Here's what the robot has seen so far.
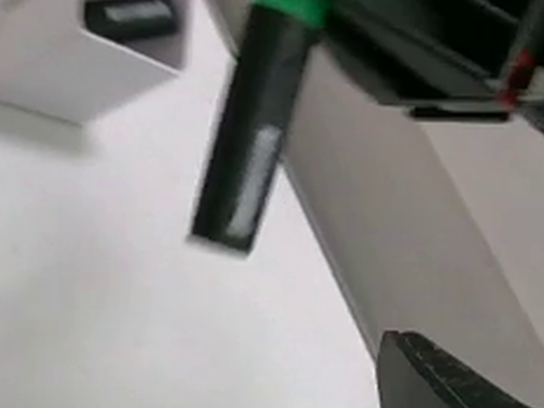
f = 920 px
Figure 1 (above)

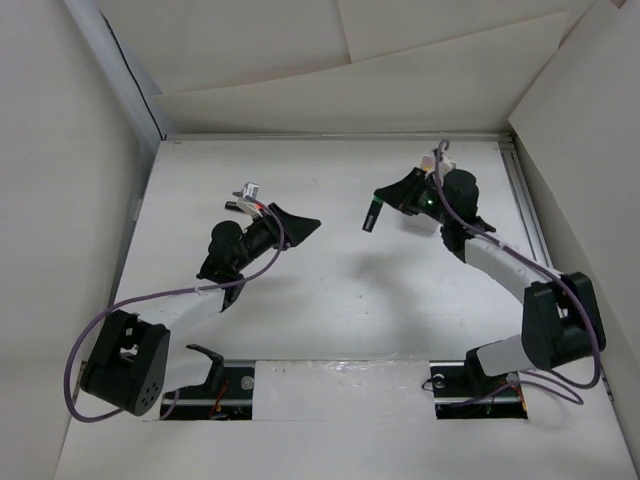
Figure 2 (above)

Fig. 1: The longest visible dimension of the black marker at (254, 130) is 73 millimetres.
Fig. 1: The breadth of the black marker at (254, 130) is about 21 millimetres.
